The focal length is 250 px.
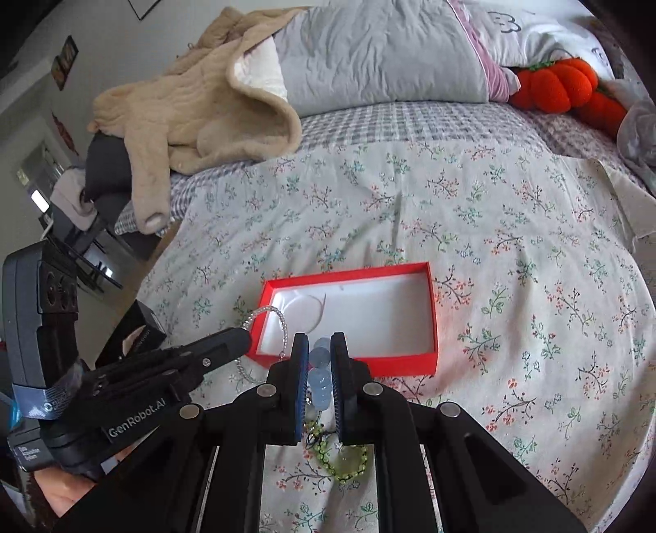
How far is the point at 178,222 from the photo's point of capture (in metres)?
0.702

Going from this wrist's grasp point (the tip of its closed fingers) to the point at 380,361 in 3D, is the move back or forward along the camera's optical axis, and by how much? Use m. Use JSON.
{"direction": "forward", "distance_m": 0.059}

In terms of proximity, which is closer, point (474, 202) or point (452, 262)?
point (452, 262)

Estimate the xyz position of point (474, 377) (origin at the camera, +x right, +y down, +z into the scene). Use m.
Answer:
(0.143, 0.093, 0.188)

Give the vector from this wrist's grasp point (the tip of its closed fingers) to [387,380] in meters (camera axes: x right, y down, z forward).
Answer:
(0.065, 0.066, 0.099)

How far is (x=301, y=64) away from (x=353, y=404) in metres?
0.819

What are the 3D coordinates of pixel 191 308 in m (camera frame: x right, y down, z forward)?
(-0.215, 0.053, 0.377)

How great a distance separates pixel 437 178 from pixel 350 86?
41.1 cm

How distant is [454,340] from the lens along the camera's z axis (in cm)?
22.3

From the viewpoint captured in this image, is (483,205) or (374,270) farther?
(483,205)

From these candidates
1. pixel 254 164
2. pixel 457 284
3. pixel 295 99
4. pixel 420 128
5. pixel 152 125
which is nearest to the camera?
pixel 457 284

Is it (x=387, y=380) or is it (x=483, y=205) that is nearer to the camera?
(x=387, y=380)

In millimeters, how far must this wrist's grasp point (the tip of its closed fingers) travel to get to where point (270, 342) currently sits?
146

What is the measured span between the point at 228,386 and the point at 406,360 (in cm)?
22.0

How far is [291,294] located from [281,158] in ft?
1.092

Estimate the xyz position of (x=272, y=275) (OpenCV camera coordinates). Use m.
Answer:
(-0.071, -0.002, 0.362)

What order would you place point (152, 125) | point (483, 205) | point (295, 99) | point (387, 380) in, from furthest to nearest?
1. point (152, 125)
2. point (295, 99)
3. point (483, 205)
4. point (387, 380)

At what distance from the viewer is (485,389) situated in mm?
178

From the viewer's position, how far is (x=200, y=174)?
2.315 ft

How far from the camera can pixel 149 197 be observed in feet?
2.321

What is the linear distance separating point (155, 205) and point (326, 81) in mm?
675

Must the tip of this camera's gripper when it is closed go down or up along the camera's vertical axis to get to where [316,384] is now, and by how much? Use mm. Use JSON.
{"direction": "down", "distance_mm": 19}

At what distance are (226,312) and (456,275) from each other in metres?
0.313

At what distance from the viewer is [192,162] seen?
0.790 m

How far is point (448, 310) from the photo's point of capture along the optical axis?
0.795 ft

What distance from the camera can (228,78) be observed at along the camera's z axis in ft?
1.809

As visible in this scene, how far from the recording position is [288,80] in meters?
0.577
